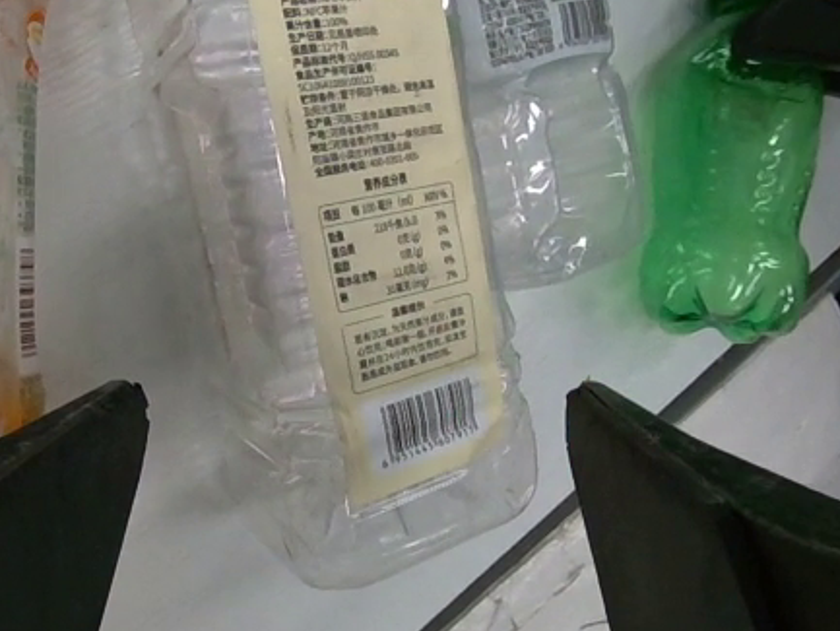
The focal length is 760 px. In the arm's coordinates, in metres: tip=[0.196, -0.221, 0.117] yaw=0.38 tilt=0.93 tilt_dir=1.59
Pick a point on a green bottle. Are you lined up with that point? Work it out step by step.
Green bottle: pixel (726, 123)
Going straight down, the gripper lands at: (292, 369)
Offset right in the picture ≈ 0.194 m
Offset up in the picture ≈ 0.083 m
Picture right, in the arm's axes = (cos(yaw), sin(yaw)) = (cos(0.38), sin(0.38)) = (0.929, 0.371)
Picture up, in the arm's axes = (-sin(yaw), cos(yaw)) = (-0.371, 0.929)
Move = offset right · picture right + offset up · picture up = 0.194 · (0.929, 0.371) + 0.083 · (-0.371, 0.929) = (0.149, 0.149) m
New position = tip + move = (0.196, -0.221) + (0.149, 0.149) = (0.345, -0.072) m
Length of the move = √(0.149² + 0.149²) = 0.211 m
Lined up (within 0.02 m)? 0.211 ≥ 0.02, so no
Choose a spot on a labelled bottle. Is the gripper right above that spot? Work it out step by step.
Labelled bottle: pixel (291, 6)
Going straight down, the gripper lands at: (292, 369)
Offset right in the picture ≈ -0.002 m
Offset up in the picture ≈ 0.084 m
Picture right, in the arm's axes = (cos(yaw), sin(yaw)) = (cos(0.38), sin(0.38)) = (0.929, 0.371)
Picture up, in the arm's axes = (-sin(yaw), cos(yaw)) = (-0.371, 0.929)
Move = offset right · picture right + offset up · picture up = -0.002 · (0.929, 0.371) + 0.084 · (-0.371, 0.929) = (-0.033, 0.077) m
New position = tip + move = (0.196, -0.221) + (-0.033, 0.077) = (0.163, -0.144) m
Length of the move = √((-0.033)² + 0.077²) = 0.084 m
Lined up (within 0.02 m)? 0.084 ≥ 0.02, so no
